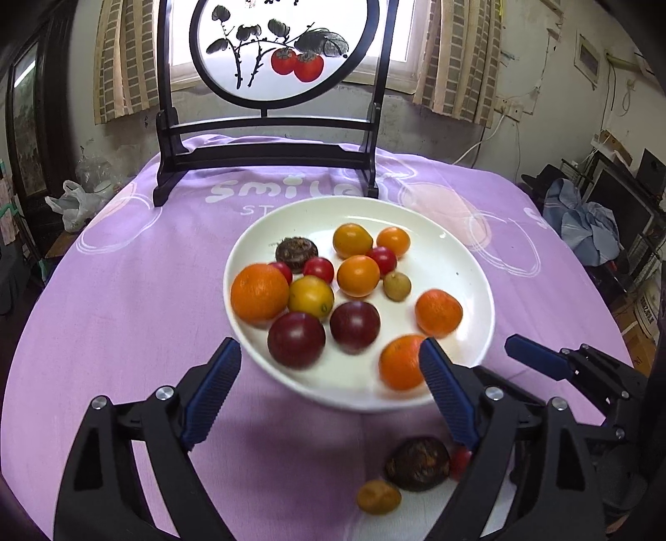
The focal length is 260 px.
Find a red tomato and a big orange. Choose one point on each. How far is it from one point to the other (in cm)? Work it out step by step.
Red tomato: pixel (320, 267), depth ≈ 22.5 cm
Big orange: pixel (260, 290), depth ≈ 17.5 cm
Difference in the image plane ≈ 4.4 cm
Depth difference = 22.5 - 17.5 = 5.0 cm
Total distance = √(difference in the image plane² + depth difference²) = √(4.4² + 5.0²) = 6.7 cm
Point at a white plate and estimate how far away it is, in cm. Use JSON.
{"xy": [341, 380], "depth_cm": 17.8}
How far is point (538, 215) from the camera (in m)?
0.42
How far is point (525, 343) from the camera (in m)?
0.13
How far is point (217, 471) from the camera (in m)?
0.12
